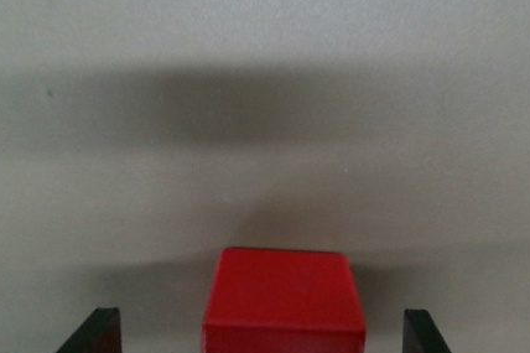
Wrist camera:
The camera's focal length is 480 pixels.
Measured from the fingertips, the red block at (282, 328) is 0.024 meters away.
